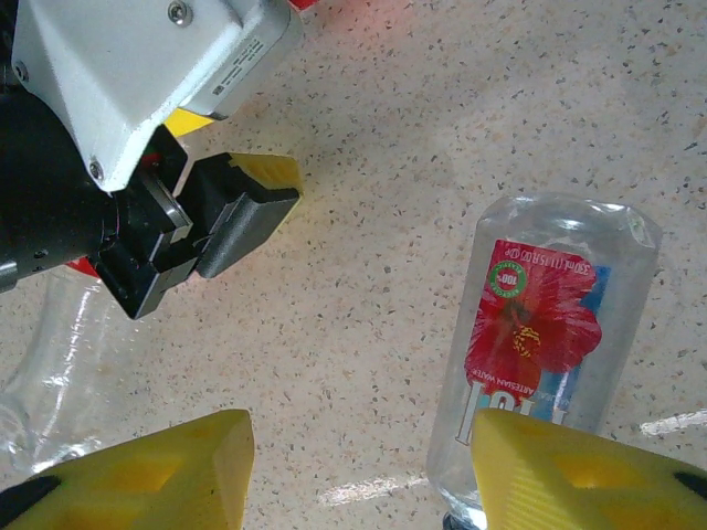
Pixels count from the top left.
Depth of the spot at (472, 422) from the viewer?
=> 154 millimeters.
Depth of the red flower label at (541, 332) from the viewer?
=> 143 millimeters.
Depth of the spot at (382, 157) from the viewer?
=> 220 millimeters.
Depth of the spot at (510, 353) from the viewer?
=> 147 millimeters.
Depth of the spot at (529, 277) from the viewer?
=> 145 millimeters.
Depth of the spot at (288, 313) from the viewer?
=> 245 millimeters.
